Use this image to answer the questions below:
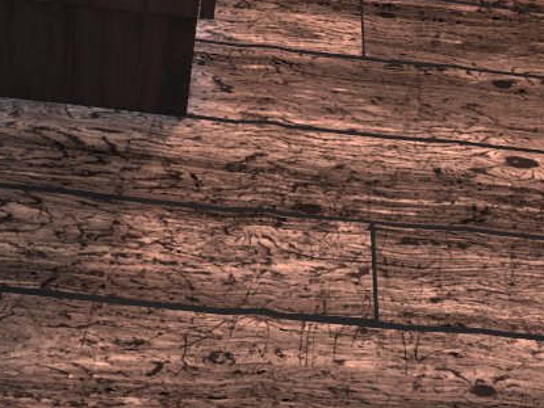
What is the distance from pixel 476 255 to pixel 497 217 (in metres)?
0.10

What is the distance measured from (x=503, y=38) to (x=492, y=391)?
2.68ft

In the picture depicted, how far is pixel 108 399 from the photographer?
146cm

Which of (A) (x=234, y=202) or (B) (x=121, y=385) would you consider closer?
(B) (x=121, y=385)

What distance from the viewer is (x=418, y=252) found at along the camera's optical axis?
1.71 m

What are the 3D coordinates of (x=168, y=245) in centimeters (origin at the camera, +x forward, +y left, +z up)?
(166, 15, -6)

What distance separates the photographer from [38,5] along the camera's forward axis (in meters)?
1.71

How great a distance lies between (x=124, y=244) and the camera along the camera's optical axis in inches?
65.0

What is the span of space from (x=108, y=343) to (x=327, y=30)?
810 mm

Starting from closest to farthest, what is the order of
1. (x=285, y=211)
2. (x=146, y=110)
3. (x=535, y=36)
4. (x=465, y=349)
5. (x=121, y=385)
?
(x=121, y=385) → (x=465, y=349) → (x=285, y=211) → (x=146, y=110) → (x=535, y=36)

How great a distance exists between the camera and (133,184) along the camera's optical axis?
1.74 meters

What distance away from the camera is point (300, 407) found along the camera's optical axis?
4.88 feet

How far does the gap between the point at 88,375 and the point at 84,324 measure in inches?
3.3

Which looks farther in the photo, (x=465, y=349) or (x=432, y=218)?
(x=432, y=218)

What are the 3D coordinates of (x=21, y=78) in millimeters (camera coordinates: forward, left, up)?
(1818, 387, 194)

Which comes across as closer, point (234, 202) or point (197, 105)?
point (234, 202)

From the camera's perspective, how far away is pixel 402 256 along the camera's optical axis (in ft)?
5.59

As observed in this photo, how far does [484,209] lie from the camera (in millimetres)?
1798

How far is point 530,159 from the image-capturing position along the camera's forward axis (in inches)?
74.7

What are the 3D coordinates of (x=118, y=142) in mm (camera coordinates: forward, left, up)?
(1805, 236, 94)

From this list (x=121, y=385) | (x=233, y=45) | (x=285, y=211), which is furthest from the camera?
(x=233, y=45)

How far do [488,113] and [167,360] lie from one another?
30.2 inches

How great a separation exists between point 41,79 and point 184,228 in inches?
13.8
